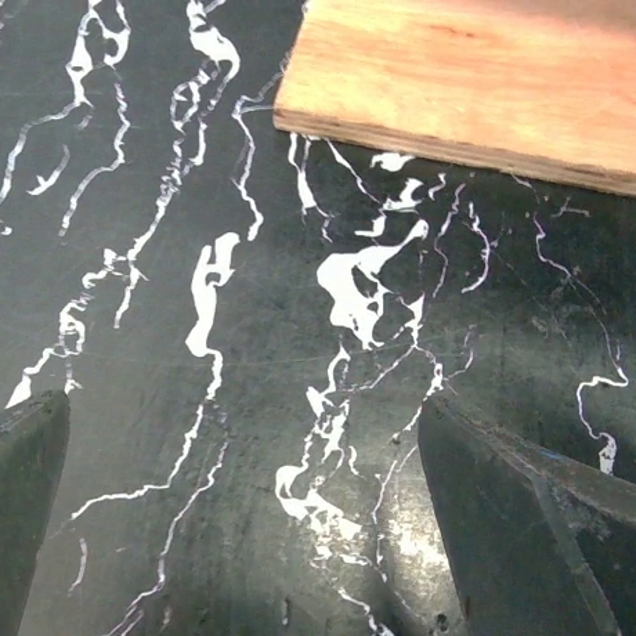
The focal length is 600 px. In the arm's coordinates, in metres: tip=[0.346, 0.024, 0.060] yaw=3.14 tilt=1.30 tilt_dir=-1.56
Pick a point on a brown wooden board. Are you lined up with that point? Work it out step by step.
Brown wooden board: at (560, 97)
Going straight down, the gripper lands at: (250, 456)
Gap right in the image ~ 0.124 m
Gap up in the image ~ 0.139 m
Image right, in the arm's axes = (cos(yaw), sin(yaw)) = (cos(3.14), sin(3.14)) = (-1.000, 0.002)
Image up, in the arm's axes = (-sin(yaw), cos(yaw)) = (-0.002, -1.000)
Move = gap right * image right + gap up * image up = 0.124 * (-1.000, 0.002) + 0.139 * (-0.002, -1.000) = (-0.124, -0.139) m
Goal = tip + move = (0.346, 0.024) + (-0.124, -0.139) = (0.222, -0.115) m
Distance to move = sqrt((-0.124)**2 + (-0.139)**2) = 0.186 m
Lined up (within 0.02 m)? 0.186 >= 0.02, so no
